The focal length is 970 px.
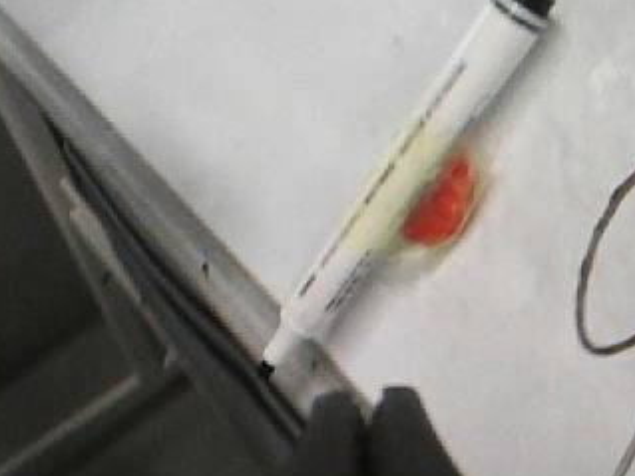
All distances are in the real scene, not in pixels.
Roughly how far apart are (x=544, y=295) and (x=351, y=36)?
0.353 ft

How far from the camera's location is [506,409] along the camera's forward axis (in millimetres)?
264

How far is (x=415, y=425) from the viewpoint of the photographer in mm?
102

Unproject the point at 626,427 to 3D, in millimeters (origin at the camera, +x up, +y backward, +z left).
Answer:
(-46, -239, -76)

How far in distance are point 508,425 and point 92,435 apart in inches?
47.22

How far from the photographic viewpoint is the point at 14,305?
1.318 meters

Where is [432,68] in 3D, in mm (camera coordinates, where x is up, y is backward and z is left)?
(50, -285, -34)

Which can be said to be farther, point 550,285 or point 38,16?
point 38,16

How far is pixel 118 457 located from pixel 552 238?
122.3cm

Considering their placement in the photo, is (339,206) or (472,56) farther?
(339,206)

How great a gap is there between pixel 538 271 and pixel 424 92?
66 millimetres

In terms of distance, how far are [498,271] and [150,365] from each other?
3.741 ft

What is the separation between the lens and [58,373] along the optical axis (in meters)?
1.455

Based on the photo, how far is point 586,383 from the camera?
247 millimetres

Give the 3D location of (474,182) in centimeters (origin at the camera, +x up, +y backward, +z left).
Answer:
(1.6, -27.2, -4.4)

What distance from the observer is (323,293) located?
28.1 centimetres

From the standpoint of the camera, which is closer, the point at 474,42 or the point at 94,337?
the point at 474,42

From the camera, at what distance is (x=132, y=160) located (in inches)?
15.75

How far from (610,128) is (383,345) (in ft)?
0.318

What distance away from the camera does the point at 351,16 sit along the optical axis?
309 mm

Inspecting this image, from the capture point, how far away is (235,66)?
1.154 ft

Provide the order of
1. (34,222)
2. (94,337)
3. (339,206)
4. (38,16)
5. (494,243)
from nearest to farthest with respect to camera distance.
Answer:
(494,243), (339,206), (38,16), (34,222), (94,337)

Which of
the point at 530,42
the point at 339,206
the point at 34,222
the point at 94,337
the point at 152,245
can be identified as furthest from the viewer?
the point at 94,337
